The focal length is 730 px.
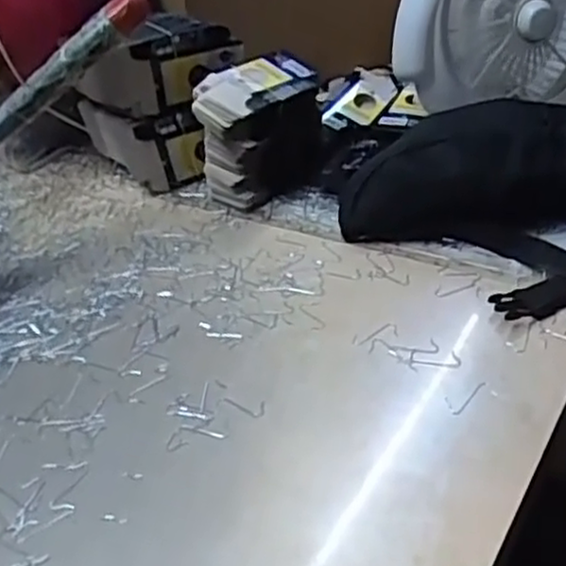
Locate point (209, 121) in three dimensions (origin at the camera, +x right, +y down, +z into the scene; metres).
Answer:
(-0.068, -0.152, 0.693)

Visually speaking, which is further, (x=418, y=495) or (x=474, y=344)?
(x=474, y=344)

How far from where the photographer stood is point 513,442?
17.30 inches

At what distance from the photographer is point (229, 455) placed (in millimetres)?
467

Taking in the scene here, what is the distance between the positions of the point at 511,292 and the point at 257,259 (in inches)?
8.58

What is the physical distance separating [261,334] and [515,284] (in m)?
0.201

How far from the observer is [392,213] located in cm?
61.2

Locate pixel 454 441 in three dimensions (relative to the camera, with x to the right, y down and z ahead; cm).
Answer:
(10.7, 9.8, 44.7)

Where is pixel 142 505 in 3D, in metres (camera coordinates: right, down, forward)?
(-0.081, 0.131, 0.446)

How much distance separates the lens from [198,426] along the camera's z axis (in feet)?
1.613

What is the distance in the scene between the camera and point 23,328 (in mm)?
607

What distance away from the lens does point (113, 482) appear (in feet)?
1.530

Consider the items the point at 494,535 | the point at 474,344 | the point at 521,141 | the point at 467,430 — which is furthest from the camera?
the point at 521,141

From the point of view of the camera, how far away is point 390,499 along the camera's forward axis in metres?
0.420

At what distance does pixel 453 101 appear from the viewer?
2.363 ft

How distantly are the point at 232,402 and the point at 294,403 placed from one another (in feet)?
0.140

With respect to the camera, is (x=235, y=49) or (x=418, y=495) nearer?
(x=418, y=495)

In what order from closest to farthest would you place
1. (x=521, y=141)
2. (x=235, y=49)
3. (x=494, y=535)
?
(x=494, y=535) < (x=521, y=141) < (x=235, y=49)

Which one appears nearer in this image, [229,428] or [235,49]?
[229,428]

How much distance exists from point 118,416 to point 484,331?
26.2 centimetres

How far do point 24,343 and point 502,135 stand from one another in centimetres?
41.5

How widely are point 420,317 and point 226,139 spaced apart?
261mm

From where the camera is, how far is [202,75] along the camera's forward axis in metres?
0.727
